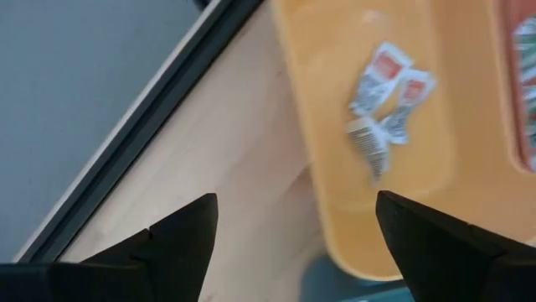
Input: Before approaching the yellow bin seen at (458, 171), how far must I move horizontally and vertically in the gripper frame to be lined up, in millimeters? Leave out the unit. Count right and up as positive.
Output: 145, -34
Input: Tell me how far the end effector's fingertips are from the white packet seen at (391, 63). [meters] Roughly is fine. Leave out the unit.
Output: 0.17
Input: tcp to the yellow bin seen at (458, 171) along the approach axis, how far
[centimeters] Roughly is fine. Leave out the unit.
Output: 11
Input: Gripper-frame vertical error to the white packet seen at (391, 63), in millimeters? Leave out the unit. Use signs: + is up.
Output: 50
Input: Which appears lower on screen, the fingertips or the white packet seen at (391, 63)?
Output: the fingertips
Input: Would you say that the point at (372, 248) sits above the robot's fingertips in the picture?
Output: no
